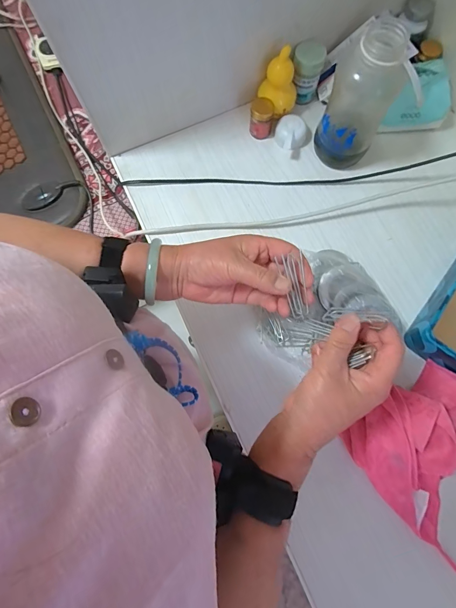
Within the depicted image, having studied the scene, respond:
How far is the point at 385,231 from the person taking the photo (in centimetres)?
55.2

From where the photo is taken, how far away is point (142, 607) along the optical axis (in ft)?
0.457

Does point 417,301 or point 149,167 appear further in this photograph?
point 149,167

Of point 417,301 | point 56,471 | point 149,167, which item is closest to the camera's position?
point 56,471

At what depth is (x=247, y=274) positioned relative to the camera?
328 mm

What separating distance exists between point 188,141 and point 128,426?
54.6 cm

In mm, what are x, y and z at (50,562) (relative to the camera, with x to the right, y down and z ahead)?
(-65, 95, 125)

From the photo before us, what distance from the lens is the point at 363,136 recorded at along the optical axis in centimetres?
51.6

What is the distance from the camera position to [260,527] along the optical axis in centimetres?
28.3

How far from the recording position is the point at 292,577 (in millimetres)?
758

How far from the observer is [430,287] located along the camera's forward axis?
0.527 m

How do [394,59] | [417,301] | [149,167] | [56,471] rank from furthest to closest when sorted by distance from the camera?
[149,167] > [417,301] > [394,59] > [56,471]

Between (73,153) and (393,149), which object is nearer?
(393,149)

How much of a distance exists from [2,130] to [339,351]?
3.650 feet

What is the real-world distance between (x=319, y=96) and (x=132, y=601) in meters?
0.705

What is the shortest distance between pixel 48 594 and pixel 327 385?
0.783 feet

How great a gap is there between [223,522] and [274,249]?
0.838 feet

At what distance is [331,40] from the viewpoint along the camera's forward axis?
58.3cm

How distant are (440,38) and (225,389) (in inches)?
27.04

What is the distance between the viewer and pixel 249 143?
59.3 centimetres

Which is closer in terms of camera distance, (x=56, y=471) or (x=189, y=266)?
(x=56, y=471)

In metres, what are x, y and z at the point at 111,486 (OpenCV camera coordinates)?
(-0.052, 0.081, 0.150)

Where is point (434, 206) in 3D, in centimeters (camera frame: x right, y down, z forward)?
(34.0, -16.1, 55.8)
